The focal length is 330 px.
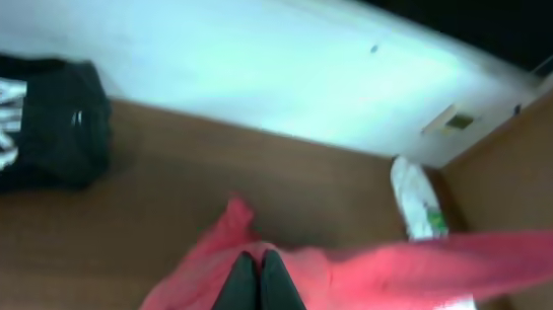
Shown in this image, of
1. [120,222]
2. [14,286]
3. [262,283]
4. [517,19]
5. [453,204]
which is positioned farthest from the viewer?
[453,204]

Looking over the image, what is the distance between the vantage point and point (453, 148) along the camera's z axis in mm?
1124

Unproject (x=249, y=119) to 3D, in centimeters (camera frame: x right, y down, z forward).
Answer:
(-7.6, -9.8, 89.5)

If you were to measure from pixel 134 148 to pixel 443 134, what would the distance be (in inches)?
35.55

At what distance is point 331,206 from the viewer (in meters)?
0.869

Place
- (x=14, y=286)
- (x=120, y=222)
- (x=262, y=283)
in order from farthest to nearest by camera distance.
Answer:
(x=120, y=222)
(x=14, y=286)
(x=262, y=283)

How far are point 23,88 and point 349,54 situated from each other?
26.30 inches

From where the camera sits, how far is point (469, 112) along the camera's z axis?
98.4 cm

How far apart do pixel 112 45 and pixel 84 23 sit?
0.062m

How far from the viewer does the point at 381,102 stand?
0.906m

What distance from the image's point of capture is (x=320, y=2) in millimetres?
656

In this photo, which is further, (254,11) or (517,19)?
(517,19)

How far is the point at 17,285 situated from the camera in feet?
1.595

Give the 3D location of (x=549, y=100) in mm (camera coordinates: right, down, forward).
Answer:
(769, -154, 951)

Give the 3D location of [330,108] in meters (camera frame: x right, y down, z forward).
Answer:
(0.145, -0.126, 0.901)

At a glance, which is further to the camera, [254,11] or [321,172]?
[321,172]

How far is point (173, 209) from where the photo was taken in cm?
67.2

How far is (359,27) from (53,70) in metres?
0.630

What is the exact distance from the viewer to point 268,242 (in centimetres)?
72.3

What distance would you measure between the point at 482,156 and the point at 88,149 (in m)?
1.141

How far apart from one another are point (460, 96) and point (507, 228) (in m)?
0.420

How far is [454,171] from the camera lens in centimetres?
118.3

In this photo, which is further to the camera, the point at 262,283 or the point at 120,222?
the point at 120,222
